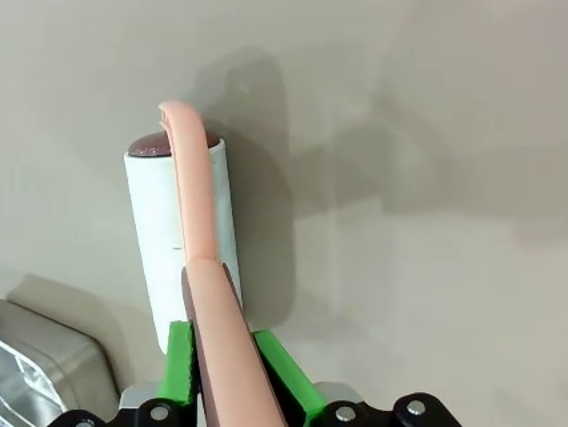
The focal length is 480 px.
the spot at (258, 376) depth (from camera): 12.0 centimeters
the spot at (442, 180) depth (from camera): 17.7 centimeters
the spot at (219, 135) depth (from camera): 21.9 centimeters
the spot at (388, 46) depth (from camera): 16.9 centimeters
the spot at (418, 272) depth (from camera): 19.5 centimeters
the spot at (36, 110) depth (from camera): 28.4 centimeters
